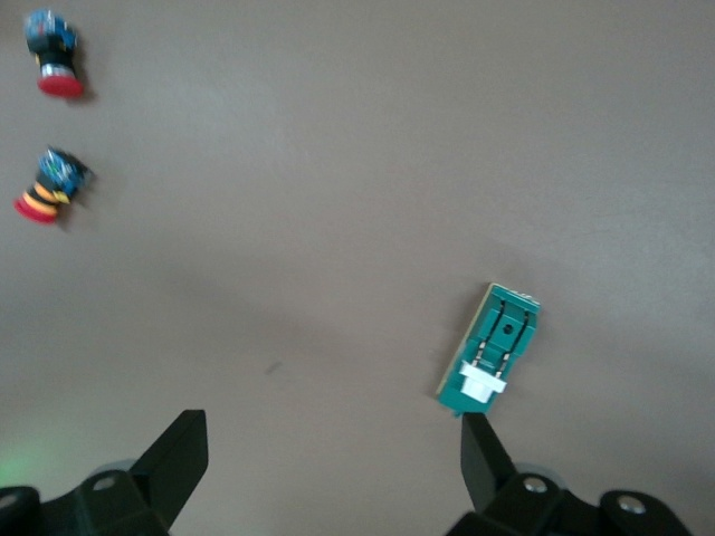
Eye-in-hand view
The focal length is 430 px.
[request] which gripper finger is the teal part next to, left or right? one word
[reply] Right
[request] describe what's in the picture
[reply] Two black gripper fingers reach over a plain grey surface holding a teal switch-like part with a white lever and two small dark blue figures with red bases.
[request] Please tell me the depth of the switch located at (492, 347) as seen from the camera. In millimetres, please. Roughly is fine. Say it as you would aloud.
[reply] Three hundred seventy-one millimetres.
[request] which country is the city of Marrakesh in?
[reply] Marrakesh is in Morocco.
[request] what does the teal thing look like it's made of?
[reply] Probably plastic
